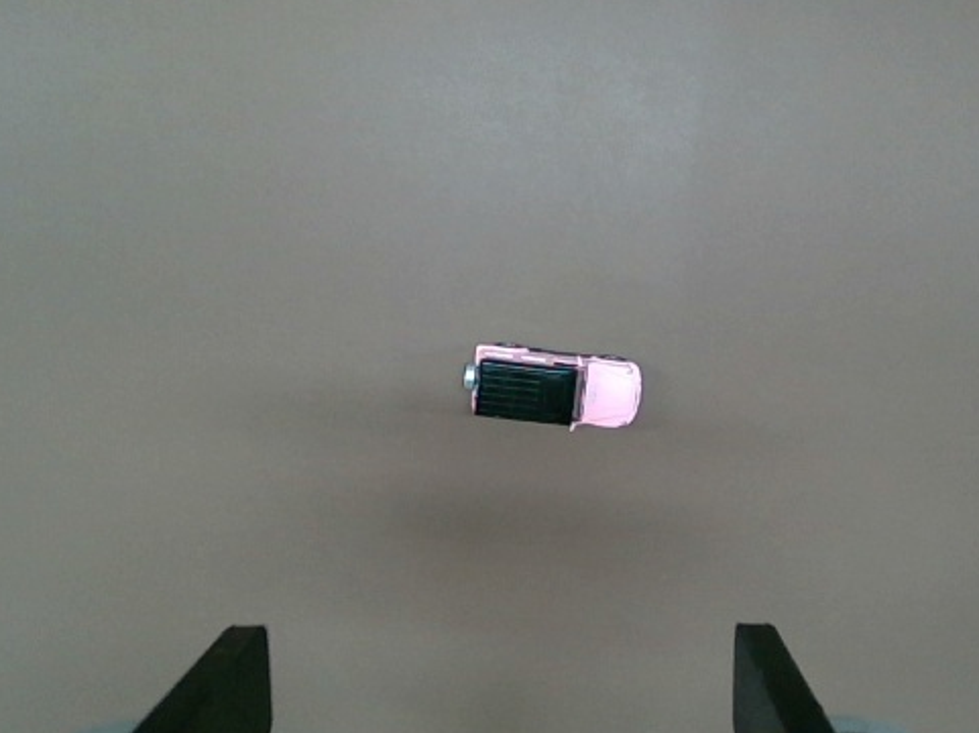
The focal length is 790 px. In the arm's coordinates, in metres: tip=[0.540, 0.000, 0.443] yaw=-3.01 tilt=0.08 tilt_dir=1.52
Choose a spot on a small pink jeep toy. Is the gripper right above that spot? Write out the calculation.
Small pink jeep toy: at (517, 381)
Going straight down, the gripper lands at: (548, 322)
Error right in the picture ≈ -0.022 m
Error up in the picture ≈ -0.035 m
Picture right, in the arm's axes = (cos(yaw), sin(yaw)) = (cos(-3.01), sin(-3.01)) = (-0.991, -0.131)
Picture up, in the arm's axes = (-sin(yaw), cos(yaw)) = (0.131, -0.991)
Move = error right × picture right + error up × picture up = -0.022 × (-0.991, -0.131) + (-0.035) × (0.131, -0.991) = (0.017, 0.038) m
New position = tip + move = (0.540, 0.000) + (0.017, 0.038) = (0.557, 0.038) m
Distance to move = √(0.017² + 0.038²) = 0.042 m
Lined up (within 0.02 m)? 0.042 ≥ 0.02, so no
